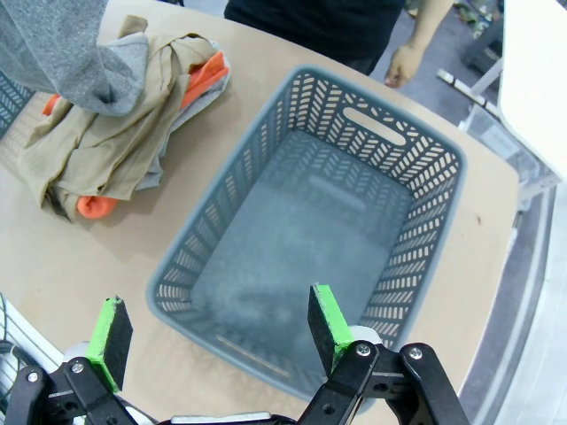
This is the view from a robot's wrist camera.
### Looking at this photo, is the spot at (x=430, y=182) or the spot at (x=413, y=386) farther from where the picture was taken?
spot at (x=430, y=182)

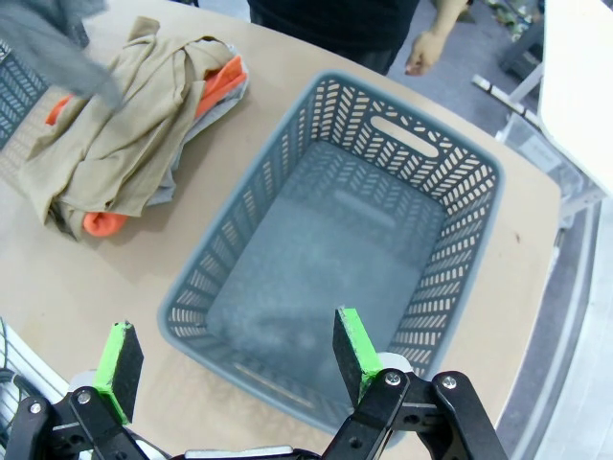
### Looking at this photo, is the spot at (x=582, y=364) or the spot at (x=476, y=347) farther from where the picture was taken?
spot at (x=582, y=364)

